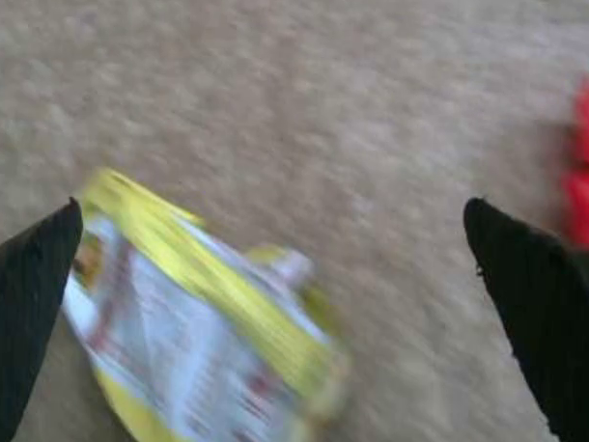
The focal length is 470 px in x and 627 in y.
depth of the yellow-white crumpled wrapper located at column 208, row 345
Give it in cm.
The estimated depth of the yellow-white crumpled wrapper located at column 208, row 345 from the camera is 13.7 cm.

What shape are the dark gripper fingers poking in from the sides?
They are wedge-like, narrowing to blunt tips.

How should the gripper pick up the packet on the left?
Pinch it gently by an edge.

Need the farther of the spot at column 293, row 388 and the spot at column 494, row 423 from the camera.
Of the spot at column 293, row 388 and the spot at column 494, row 423, the one with the larger depth is the spot at column 494, row 423.

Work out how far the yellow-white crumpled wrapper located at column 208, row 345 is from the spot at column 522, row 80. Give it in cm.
Taking depth into account, the yellow-white crumpled wrapper located at column 208, row 345 and the spot at column 522, row 80 are 18.8 cm apart.

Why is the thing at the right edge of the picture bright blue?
It isn't blue; the thing at the right edge is red.

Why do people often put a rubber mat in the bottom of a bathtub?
It gives wet feet some grip so people are less likely to slip.

